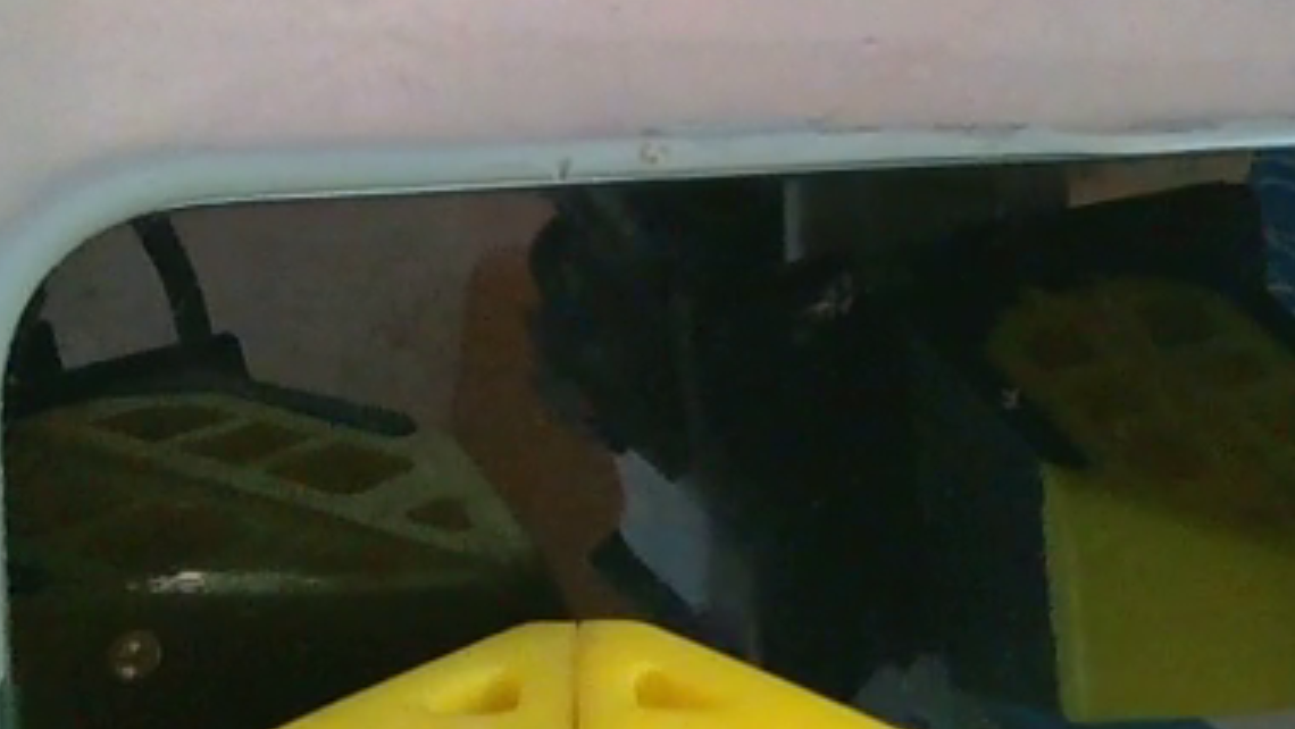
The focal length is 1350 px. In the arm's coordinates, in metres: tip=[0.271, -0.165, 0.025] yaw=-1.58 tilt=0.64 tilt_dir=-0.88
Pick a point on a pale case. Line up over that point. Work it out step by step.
Pale case: at (666, 141)
Going straight down, the gripper lands at: (505, 642)
Gap right in the picture: about 0.014 m
Gap up in the picture: about 0.039 m
Picture right, in the arm's axes = (cos(yaw), sin(yaw)) = (cos(-1.58), sin(-1.58)) = (-0.009, -1.000)
Picture up, in the arm's axes = (-sin(yaw), cos(yaw)) = (1.000, -0.009)
Move = gap right * picture right + gap up * picture up = 0.014 * (-0.009, -1.000) + 0.039 * (1.000, -0.009) = (0.039, -0.014) m
New position = tip + move = (0.271, -0.165) + (0.039, -0.014) = (0.310, -0.179) m
Distance to move = sqrt(0.039^2 + (-0.014)^2) = 0.041 m
Lined up before moving (within 0.02 m)? 0.041 >= 0.02, so no
